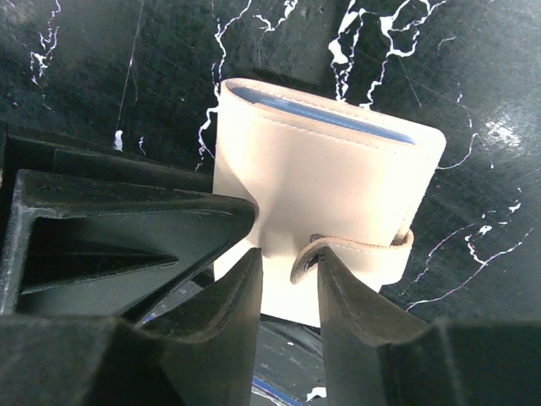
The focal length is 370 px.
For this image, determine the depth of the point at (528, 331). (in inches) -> 1.2in.
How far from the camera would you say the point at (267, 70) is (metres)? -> 0.129m.
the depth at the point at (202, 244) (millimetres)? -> 135mm.
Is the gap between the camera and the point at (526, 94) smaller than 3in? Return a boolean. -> False
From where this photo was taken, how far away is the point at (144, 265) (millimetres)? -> 121mm.
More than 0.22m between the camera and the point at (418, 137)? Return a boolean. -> False
